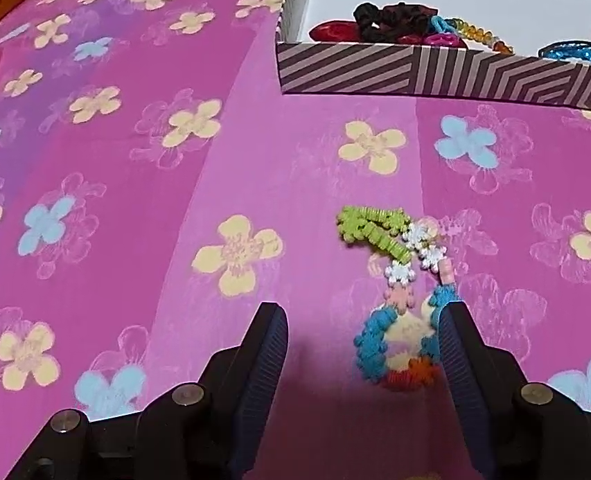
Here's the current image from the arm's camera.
Is the gap between the camera and point (338, 120) smaller than 10 cm? (yes/no)
Answer:
no
Is the gap between the camera and point (173, 398) smaller than 3 cm? (yes/no)
Answer:
no
Is the gap between the camera and point (121, 255) smaller than 30 cm? (yes/no)
Answer:
yes
Is the gap between the camera and point (100, 66) smaller than 50 cm? (yes/no)
Answer:
yes
